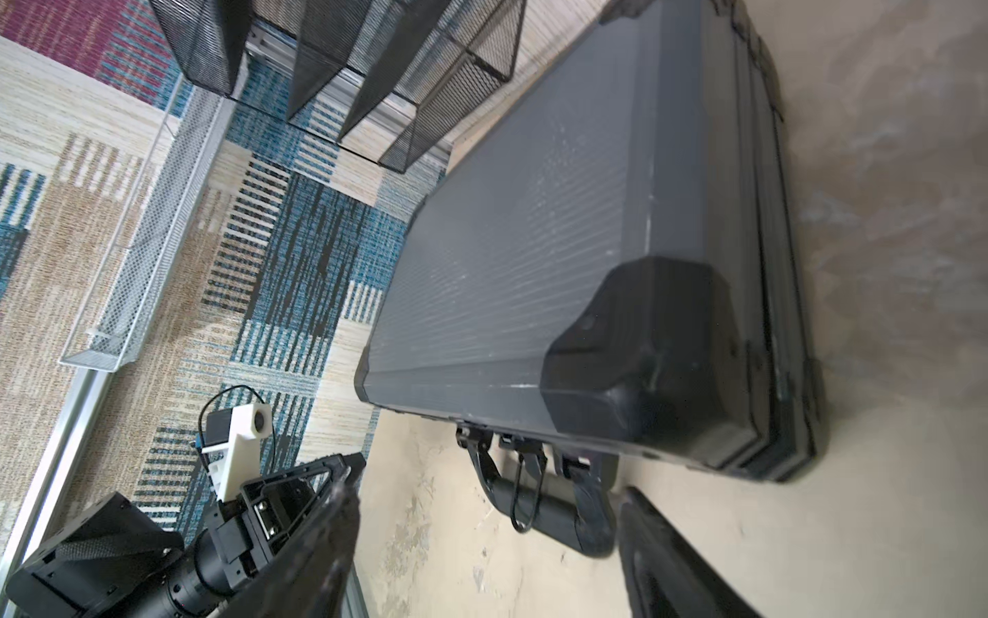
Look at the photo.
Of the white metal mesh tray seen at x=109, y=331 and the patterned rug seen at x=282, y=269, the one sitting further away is the patterned rug.
